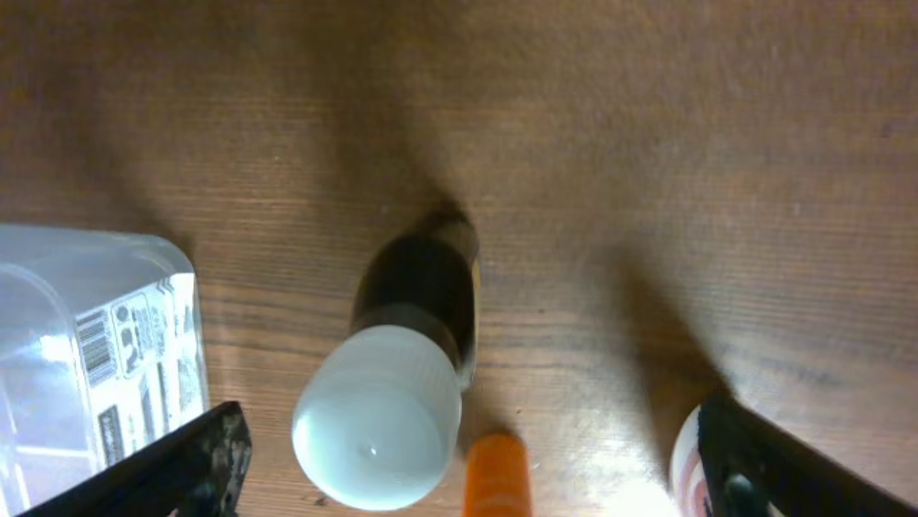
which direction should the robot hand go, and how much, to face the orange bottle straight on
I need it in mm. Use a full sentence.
The end effector points straight at the orange bottle after shifting 17 millimeters right and 82 millimeters down.

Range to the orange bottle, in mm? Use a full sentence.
The scene depth at the orange bottle is 179 millimeters.

